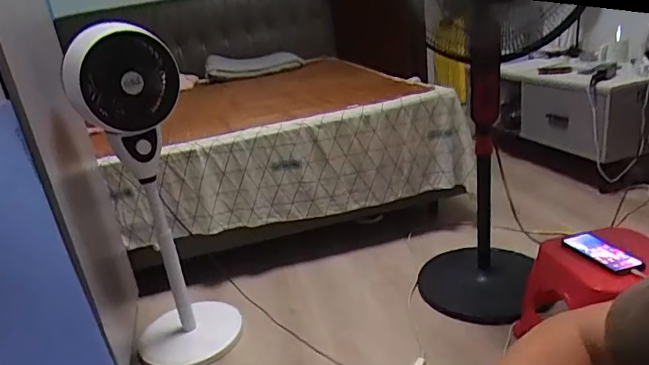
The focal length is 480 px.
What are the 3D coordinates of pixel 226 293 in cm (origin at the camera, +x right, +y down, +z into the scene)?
(-32.2, 36.4, 156.9)

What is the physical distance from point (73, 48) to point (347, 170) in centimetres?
90.6

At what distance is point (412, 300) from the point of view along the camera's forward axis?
138.0 centimetres

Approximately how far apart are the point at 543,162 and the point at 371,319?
1202mm

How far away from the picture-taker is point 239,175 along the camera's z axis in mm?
1597

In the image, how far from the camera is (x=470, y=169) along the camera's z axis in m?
1.760

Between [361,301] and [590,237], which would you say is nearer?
[590,237]

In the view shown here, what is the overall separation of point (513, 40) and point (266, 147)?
82.3cm

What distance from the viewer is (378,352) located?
1.254 metres

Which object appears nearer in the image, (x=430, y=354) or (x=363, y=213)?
(x=430, y=354)

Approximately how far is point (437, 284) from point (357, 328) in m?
0.275

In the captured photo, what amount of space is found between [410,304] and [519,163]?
1.015 metres

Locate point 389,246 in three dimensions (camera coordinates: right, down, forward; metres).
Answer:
(0.229, 0.227, 1.719)

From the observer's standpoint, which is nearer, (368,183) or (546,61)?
(368,183)

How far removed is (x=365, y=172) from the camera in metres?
1.689

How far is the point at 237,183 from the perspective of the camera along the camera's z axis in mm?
1610

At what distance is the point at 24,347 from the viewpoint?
74.5cm

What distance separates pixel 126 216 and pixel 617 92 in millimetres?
1817

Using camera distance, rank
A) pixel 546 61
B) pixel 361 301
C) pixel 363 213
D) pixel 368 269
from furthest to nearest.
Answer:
pixel 546 61, pixel 363 213, pixel 368 269, pixel 361 301

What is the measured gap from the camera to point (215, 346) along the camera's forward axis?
4.494 ft

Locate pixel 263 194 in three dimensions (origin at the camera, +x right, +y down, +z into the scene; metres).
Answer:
(-0.210, 0.040, 1.642)

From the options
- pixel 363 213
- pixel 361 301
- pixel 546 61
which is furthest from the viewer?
pixel 546 61

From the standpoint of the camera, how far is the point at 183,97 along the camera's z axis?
8.830ft
